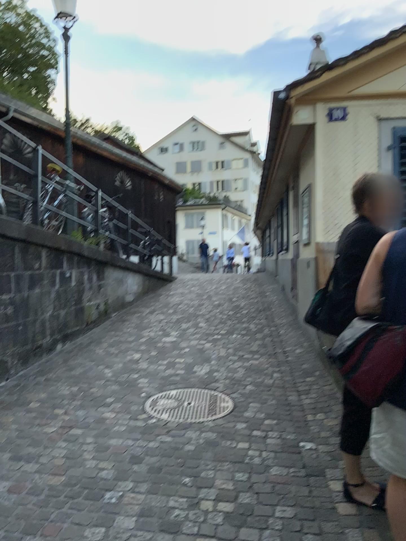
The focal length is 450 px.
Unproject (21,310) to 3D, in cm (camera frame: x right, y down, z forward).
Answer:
(-186, 47, 461)

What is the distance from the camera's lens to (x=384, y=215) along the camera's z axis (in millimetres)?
2217

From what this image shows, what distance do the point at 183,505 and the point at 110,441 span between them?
88 cm

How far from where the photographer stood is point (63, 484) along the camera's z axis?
2.48 meters

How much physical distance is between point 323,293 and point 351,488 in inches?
40.1

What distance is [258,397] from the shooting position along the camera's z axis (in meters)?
3.86

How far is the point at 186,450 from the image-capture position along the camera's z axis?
9.48 feet

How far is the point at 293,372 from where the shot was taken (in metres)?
4.55

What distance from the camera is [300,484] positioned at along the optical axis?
250cm

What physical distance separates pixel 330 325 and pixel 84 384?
2.63m

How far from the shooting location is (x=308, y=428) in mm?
3227

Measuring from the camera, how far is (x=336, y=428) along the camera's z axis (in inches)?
126

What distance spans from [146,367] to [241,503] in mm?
2496

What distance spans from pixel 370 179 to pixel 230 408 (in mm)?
2184

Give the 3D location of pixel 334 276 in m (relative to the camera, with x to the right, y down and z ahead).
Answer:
(0.67, 0.06, 2.28)

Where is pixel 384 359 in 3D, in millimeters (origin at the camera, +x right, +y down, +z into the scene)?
(646, 335, 1588)

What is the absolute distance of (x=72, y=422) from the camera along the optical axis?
3.31 metres
